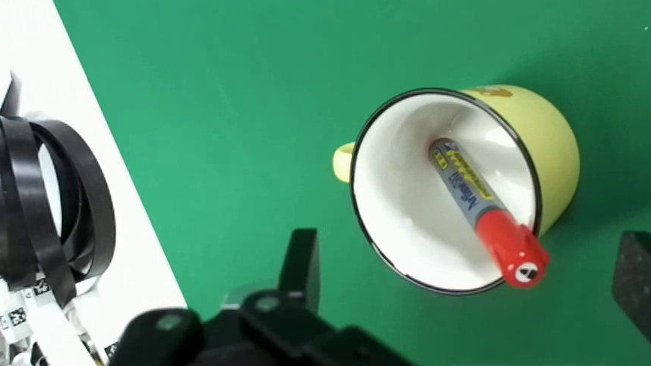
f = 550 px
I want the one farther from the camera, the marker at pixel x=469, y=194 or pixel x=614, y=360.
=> pixel x=614, y=360
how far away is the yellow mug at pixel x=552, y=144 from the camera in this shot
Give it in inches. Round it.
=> 10
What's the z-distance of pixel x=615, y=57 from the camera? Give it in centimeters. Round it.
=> 26
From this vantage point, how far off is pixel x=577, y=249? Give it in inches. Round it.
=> 12
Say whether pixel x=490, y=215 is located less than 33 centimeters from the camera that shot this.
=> yes
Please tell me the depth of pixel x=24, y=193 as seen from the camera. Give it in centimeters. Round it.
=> 63
